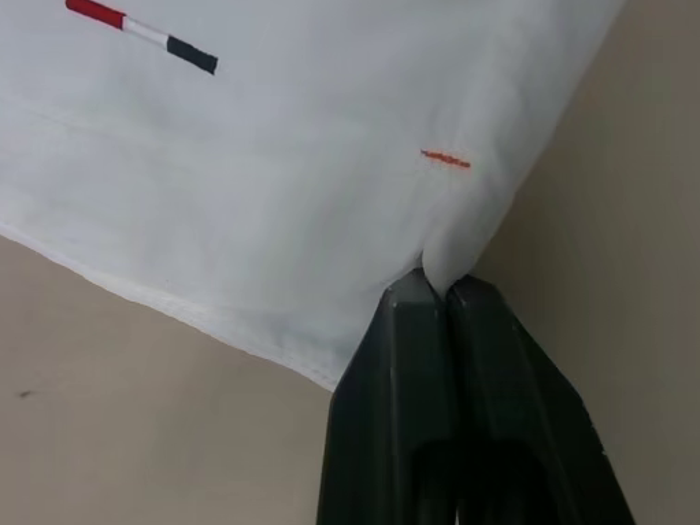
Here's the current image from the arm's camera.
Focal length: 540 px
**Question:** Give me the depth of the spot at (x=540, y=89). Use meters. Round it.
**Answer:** 0.09 m

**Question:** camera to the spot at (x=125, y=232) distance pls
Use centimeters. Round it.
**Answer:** 12 cm

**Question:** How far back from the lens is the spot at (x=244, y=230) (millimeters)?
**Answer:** 109 mm

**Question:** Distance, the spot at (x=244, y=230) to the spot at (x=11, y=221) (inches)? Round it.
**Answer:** 2 in

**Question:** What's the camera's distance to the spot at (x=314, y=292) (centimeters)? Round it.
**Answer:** 10 cm

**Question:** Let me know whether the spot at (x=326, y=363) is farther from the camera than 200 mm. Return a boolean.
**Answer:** False

